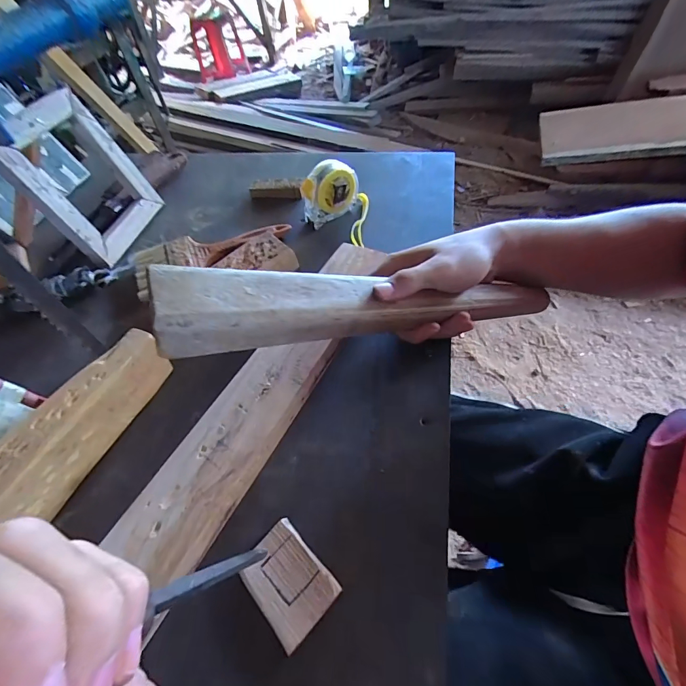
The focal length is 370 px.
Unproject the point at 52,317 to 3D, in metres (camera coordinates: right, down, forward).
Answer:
(-0.230, -0.020, 0.293)

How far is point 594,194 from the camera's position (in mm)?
1495

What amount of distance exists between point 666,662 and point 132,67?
2.42m

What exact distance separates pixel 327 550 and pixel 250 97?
277.4cm

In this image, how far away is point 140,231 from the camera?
496mm

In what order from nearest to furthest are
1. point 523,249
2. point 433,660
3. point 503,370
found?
point 433,660 < point 523,249 < point 503,370

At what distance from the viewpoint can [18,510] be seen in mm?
257

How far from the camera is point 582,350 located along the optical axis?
1.18 metres

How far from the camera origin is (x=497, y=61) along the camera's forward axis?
168.7cm

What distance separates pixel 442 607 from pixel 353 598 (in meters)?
0.06

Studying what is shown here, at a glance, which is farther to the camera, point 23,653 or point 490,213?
point 490,213

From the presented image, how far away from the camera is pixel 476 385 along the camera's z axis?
1141 mm

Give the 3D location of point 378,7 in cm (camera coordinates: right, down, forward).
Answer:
(18.0, -172.0, 190.3)

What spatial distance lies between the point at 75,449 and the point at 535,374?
1.18 meters

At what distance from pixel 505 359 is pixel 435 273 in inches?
39.02

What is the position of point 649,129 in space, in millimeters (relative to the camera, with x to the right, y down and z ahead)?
(1006, -700, 1220)

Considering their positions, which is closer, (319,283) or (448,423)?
(319,283)

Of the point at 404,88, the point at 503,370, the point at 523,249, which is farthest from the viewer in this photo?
the point at 404,88

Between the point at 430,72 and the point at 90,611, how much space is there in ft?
8.05

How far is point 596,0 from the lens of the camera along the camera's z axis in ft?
4.83

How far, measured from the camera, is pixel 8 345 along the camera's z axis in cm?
39.0

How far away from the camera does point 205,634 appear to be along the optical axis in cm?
21.9

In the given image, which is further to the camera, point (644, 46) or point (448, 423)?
point (644, 46)
